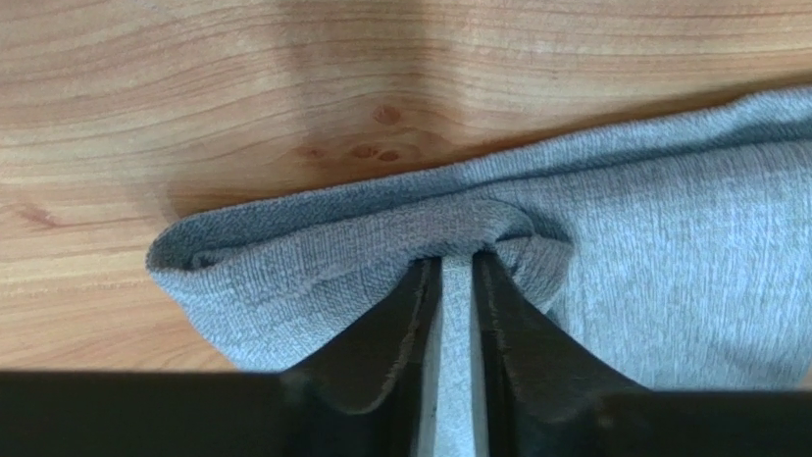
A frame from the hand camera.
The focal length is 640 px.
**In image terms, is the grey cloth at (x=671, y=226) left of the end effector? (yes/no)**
No

